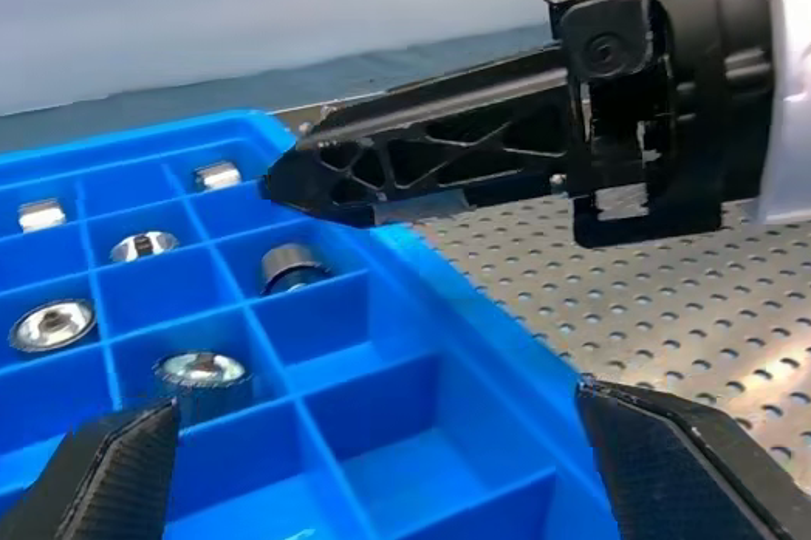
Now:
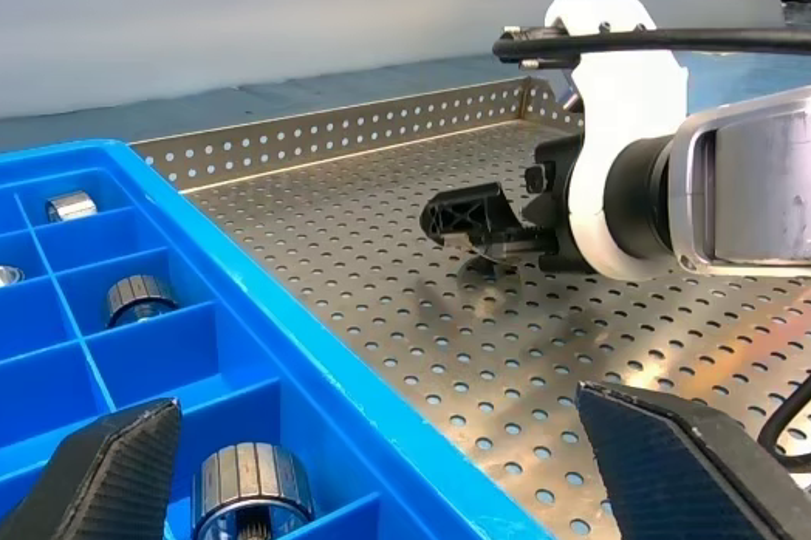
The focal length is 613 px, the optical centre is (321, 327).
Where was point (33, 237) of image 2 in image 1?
[185, 205]
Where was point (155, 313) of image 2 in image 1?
[307, 281]
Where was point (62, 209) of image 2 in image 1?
[209, 179]
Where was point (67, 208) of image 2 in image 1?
[213, 177]
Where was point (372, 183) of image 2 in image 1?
hidden
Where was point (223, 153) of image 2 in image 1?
hidden
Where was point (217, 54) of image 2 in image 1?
[343, 22]
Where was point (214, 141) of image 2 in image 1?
hidden
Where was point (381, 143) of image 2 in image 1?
hidden
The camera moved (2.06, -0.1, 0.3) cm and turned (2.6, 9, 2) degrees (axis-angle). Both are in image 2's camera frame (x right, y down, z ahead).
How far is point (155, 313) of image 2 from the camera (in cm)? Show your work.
Match in image 1: (307, 281)
Lens distortion: small
With the camera's turn undone = (307, 281) rotated by (-2.6, -9, -2) degrees = (209, 311)
Shift in x = 209 - 155 = 54 px
Pixels from centre = 209 - 321 = -112 px
Depth = (focal length × move right - pixels from centre × move ahead) / shift = (613 × 2.06 - (-112) × 0.3) / 54 = (1262.78 - (-33.6)) / 54 = 1296.38 / 54 = 24.0 cm
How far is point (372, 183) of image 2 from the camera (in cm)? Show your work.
Match in image 1: hidden, so can't triangulate
Depth by eye ≈ 44.6 cm
